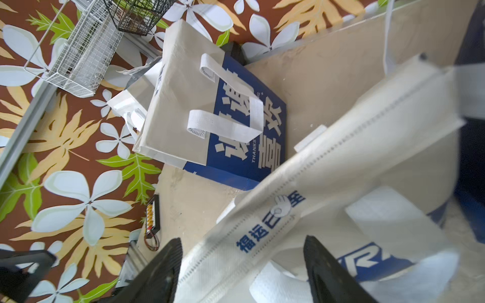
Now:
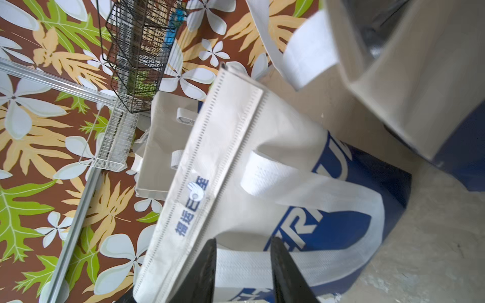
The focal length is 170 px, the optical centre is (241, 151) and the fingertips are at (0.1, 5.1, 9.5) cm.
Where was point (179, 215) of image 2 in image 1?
[248, 229]
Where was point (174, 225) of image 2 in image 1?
[236, 237]
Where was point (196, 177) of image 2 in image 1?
[292, 191]
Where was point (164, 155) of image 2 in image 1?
[179, 111]
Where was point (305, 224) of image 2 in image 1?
[369, 260]
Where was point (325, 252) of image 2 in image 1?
[366, 283]
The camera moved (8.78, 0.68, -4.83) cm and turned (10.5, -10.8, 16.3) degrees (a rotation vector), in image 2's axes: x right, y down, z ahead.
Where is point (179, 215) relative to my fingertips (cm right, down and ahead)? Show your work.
In image 1: (248, 229)
Lens distortion: small
With the camera's turn undone = (248, 229) rotated by (-10.5, 10.8, -16.3) degrees = (313, 264)
Disparity in x = 313 − 179 = 134 px
Pixels from centre = 313 − 241 = 72 px
Depth = (focal length × move right − pixels from centre × move ahead) / disparity = (170 × 8.78 − 72 × (-4.83)) / 134 = (1492.6 − (-347.76)) / 134 = 1840.36 / 134 = 13.7 cm
Right of the camera ≈ -5.0 cm
Down from the camera ≈ 4.9 cm
Offset = (right, down, depth) − fingertips = (-5.0, 4.9, 13.7) − (0.1, 5.1, 9.5) = (-5.1, -0.2, 4.2) cm
Between the fingers? no
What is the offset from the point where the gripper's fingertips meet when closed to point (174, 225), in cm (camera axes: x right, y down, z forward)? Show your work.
In image 1: (236, 237)
Lens distortion: small
With the camera's turn undone = (236, 237) rotated by (-10.5, 10.8, -16.3) degrees = (303, 276)
Disparity in x = 303 − 174 = 129 px
Pixels from centre = 303 − 241 = 62 px
Depth = (focal length × move right − pixels from centre × move ahead) / disparity = (170 × 8.78 − 62 × (-4.83)) / 129 = (1492.6 − (-299.46)) / 129 = 1792.06 / 129 = 13.9 cm
Right of the camera ≈ -5.5 cm
Down from the camera ≈ 5.7 cm
Offset = (right, down, depth) − fingertips = (-5.5, 5.7, 13.9) − (0.1, 5.1, 9.5) = (-5.6, 0.6, 4.4) cm
Between the fingers? no
